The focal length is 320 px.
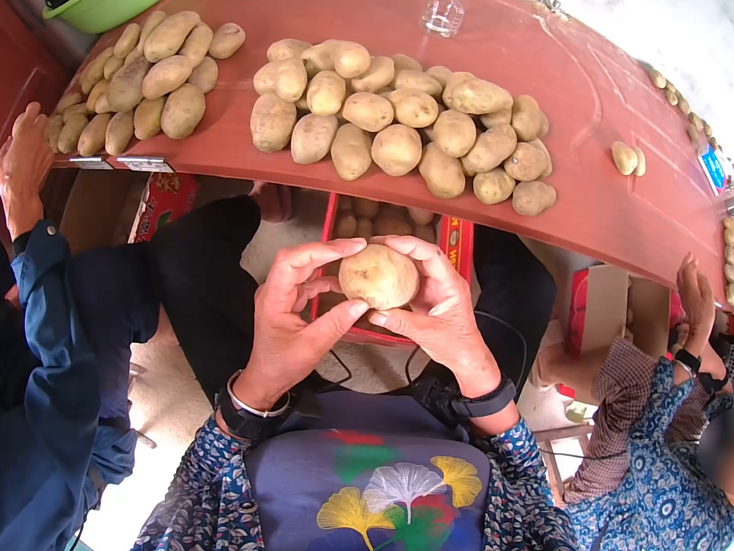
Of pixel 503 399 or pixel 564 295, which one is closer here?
pixel 503 399

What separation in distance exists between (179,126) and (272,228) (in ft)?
1.418

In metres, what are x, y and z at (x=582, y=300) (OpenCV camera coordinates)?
(0.644, 0.074, 0.788)

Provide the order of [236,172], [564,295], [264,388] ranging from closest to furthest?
[264,388], [236,172], [564,295]

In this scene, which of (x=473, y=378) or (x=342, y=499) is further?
(x=473, y=378)

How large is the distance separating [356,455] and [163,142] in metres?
0.503

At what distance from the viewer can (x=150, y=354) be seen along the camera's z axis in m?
0.730

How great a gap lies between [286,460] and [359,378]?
0.555 m

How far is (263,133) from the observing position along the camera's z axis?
363 mm

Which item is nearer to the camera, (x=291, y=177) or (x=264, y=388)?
(x=264, y=388)

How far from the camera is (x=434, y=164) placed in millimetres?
378

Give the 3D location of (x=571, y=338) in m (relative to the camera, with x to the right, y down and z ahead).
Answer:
(0.616, 0.186, 0.797)

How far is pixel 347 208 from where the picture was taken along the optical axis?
0.739 metres

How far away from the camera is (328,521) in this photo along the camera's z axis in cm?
17.2

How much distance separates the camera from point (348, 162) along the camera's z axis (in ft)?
1.243

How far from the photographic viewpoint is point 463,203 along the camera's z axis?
0.415 meters

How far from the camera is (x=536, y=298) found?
0.471 m

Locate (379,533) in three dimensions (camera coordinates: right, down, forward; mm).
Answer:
(11, 180, 168)

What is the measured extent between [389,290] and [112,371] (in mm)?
411

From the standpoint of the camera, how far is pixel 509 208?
0.419 metres

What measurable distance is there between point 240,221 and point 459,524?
0.585m

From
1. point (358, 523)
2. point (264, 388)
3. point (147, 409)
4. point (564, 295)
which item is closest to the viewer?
point (358, 523)

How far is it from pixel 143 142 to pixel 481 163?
510 millimetres
